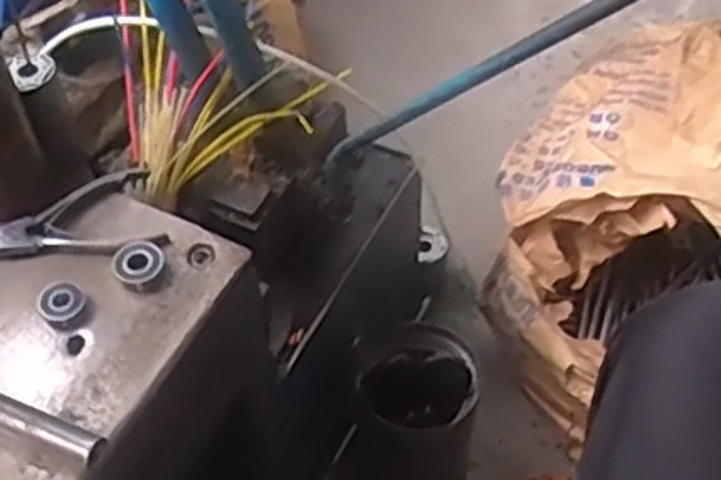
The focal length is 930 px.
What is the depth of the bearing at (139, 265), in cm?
63.1
